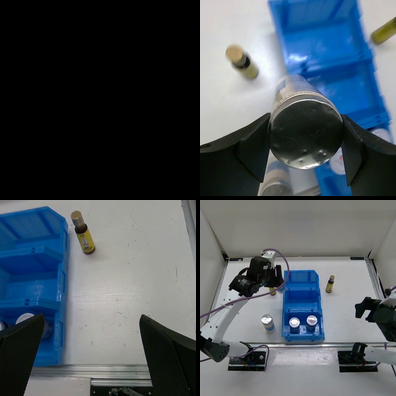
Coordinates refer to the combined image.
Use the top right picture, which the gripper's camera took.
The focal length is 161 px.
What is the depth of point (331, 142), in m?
0.122
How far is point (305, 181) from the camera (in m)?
0.438
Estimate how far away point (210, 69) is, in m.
0.397
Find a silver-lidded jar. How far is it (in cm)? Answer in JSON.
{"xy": [305, 135], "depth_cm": 11.7}
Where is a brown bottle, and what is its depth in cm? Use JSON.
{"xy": [241, 61], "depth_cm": 28.2}
